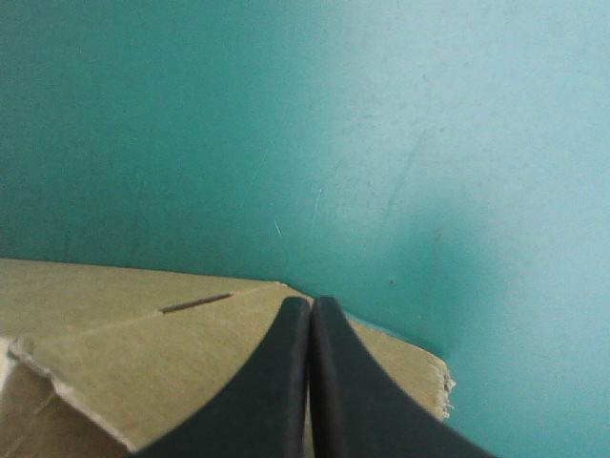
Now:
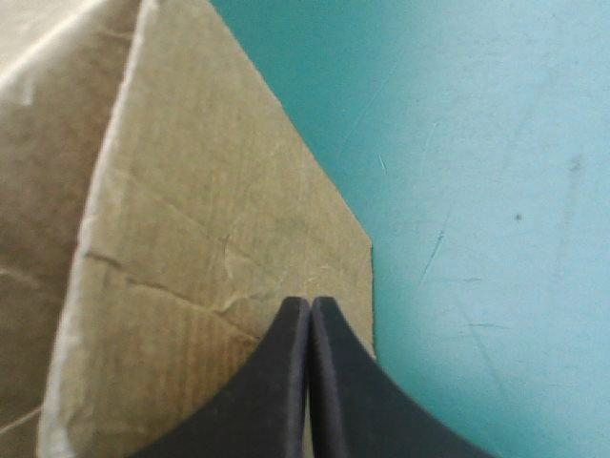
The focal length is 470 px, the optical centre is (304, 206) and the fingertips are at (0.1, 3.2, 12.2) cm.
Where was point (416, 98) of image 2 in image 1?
[303, 163]
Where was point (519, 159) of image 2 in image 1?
[393, 228]
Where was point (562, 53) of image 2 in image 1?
[428, 119]
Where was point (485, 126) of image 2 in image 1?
[363, 194]
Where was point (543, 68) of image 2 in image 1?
[413, 135]
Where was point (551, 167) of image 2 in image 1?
[418, 236]
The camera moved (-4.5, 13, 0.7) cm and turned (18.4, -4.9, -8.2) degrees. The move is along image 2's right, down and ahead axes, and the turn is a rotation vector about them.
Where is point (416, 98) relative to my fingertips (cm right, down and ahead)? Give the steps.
Same point in image 1: (303, 163)
Lens distortion: small
Without the rotation = (303, 163) rotated by (-18.4, 4.9, 8.2) degrees = (339, 319)
Shift in y = 319 - 98 = 221 px
Pixels from centre = 319 - 206 = 113 px
Depth = (focal length · move down - pixels from centre · move ahead) / shift = (470 · 13 - 113 · 0.7) / 221 = (6110 - 79.1) / 221 = 6030.9 / 221 = 27.3 cm
Right of the camera = (x - centre x) · depth / focal length = (416 - 304) · 27.3 / 470 = 6.5 cm
Down from the camera = (y - centre y) · depth / focal length = (98 - 206) · 27.3 / 470 = -6.3 cm
From the fingertips = (right, down, depth) - fingertips = (6.5, -6.3, 27.3) - (0.1, 3.2, 12.2) = (6.4, -9.5, 15.1) cm
Between the fingers? no
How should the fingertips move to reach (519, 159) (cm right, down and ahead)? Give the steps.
Same point in image 1: (393, 228)
Lens distortion: small
Without the rotation = (393, 228) rotated by (-18.4, 4.9, 8.2) degrees = (428, 406)
Shift in y = 406 - 159 = 247 px
Pixels from centre = 406 - 206 = 200 px
Depth = (focal length · move down - pixels from centre · move ahead) / shift = (470 · 13 - 200 · 0.7) / 247 = (6110 - 140) / 247 = 5970 / 247 = 24.2 cm
Right of the camera = (x - centre x) · depth / focal length = (519 - 304) · 24.2 / 470 = 11.1 cm
Down from the camera = (y - centre y) · depth / focal length = (159 - 206) · 24.2 / 470 = -2.4 cm
From the fingertips = (right, down, depth) - fingertips = (11.1, -2.4, 24.2) - (0.1, 3.2, 12.2) = (11.0, -5.6, 12.0) cm
Between the fingers? no
